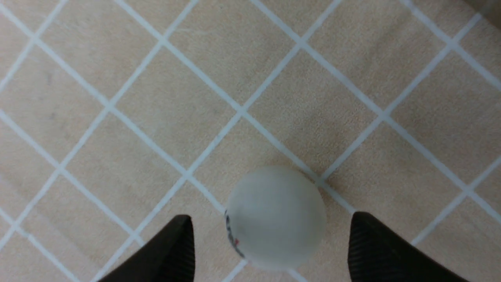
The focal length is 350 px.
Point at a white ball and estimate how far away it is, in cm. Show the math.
Pixel: (275, 210)
Edge pixels: (226, 223), (325, 213)
Span in the image = √((325 − 226)² + (223 − 213)²) = 100 px
Real span ≈ 3.7 cm
Distance from the camera = focal length × real span / span in the image = 350 × 3.7 / 100 = 12.9 cm
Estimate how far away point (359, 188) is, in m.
0.157
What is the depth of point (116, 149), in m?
0.167
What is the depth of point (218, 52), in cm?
15.7
